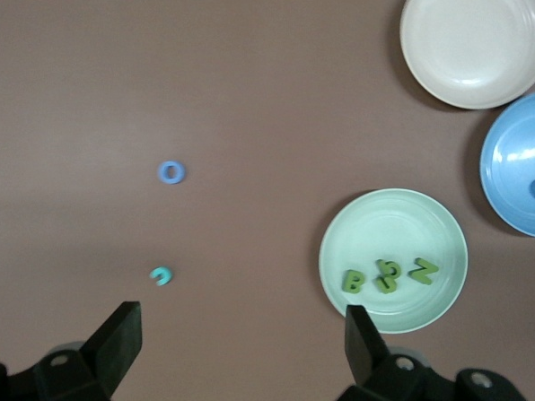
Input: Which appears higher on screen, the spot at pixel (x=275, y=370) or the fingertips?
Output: The fingertips
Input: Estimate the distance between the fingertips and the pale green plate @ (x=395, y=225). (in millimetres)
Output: Roughly 357 mm
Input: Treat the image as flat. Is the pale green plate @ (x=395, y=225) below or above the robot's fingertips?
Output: Above
